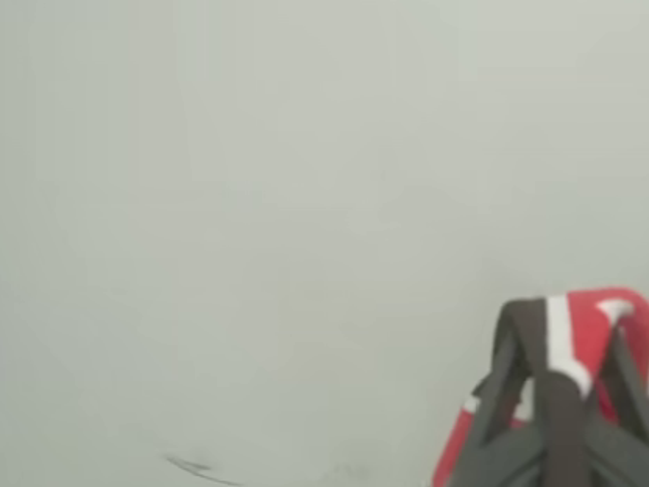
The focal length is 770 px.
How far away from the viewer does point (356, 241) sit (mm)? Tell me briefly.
The depth is 522mm.
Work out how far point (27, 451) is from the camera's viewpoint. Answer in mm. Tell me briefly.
I'd say 550mm.
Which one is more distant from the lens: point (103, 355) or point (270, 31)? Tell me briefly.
It's point (103, 355).
